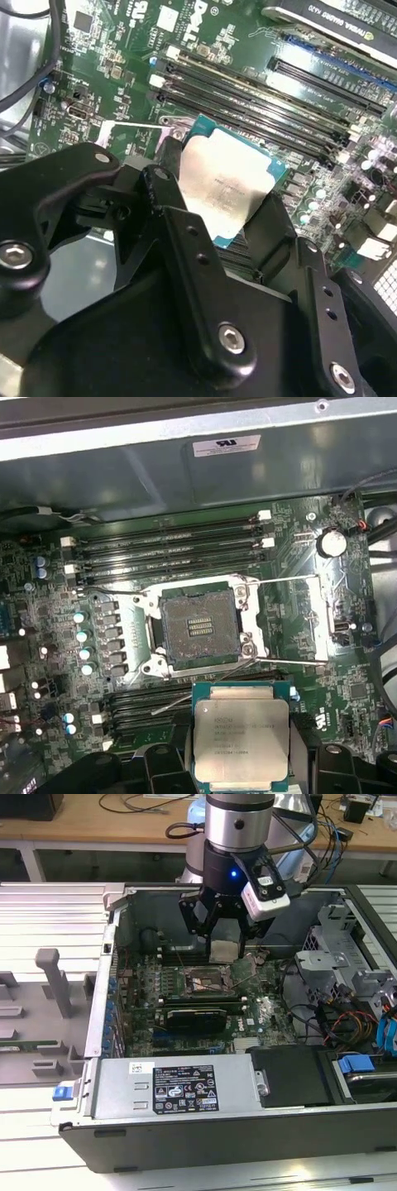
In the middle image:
what is distance of the cpu located at (241, 736) to the camera
[1] 7.1cm [2] 27.9cm [3] 14.1cm
3
Is pixel (367, 433) farther from the camera than pixel (282, 424), or is it the other way around?
[1] pixel (282, 424) [2] pixel (367, 433)
2
hey which is further back, the socket located at (201, 629) or the case wall located at (124, 471)
[1] the case wall [2] the socket
2
Guess how far pixel (376, 682) is from the lens.
[1] 46.4cm [2] 25.3cm
2
What's the range from the camera to pixel (249, 654)?
[1] 12.4cm [2] 25.8cm
2
Estimate depth: pixel (16, 779).
[1] 11.1cm [2] 36.9cm [3] 16.5cm [4] 24.7cm
4
